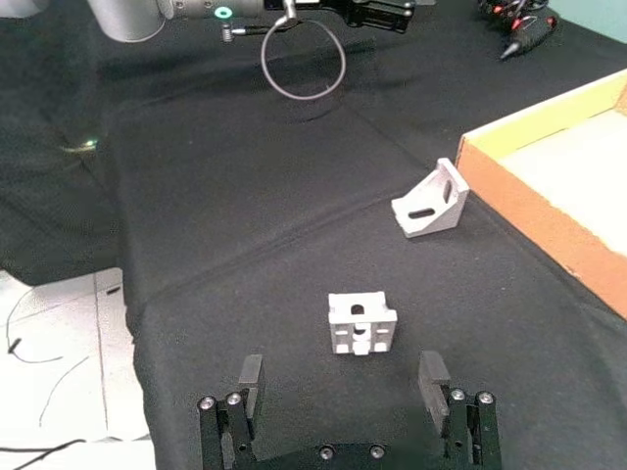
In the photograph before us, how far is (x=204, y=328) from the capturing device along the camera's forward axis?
248 mm

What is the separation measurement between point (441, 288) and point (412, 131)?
0.581 feet

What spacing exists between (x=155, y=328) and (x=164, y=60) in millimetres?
387

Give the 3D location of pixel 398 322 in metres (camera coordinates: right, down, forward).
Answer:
(0.054, 0.055, 0.244)

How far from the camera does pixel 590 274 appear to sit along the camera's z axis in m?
0.24

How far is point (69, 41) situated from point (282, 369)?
80.4 centimetres

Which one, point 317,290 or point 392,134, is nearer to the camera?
point 317,290

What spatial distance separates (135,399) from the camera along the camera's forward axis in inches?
36.31

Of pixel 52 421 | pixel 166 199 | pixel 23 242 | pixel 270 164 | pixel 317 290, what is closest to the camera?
pixel 317 290

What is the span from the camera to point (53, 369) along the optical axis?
3.240 feet

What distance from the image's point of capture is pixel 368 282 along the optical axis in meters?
0.26

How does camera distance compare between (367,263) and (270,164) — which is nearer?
(367,263)

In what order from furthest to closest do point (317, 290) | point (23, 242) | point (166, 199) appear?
1. point (23, 242)
2. point (166, 199)
3. point (317, 290)

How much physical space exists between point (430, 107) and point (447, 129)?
0.134 ft

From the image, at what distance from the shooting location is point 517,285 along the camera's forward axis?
0.26 meters

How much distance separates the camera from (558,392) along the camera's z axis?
211mm

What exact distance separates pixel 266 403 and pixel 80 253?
109.3cm

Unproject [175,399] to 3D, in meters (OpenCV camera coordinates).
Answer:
(-0.079, 0.094, 0.221)

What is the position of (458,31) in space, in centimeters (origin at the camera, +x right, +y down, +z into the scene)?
(19.4, -27.2, 51.0)

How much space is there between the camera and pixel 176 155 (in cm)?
36.7

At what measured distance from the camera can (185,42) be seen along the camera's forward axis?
0.53m

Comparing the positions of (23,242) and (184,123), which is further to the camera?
(23,242)

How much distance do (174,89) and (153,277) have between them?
0.873 feet
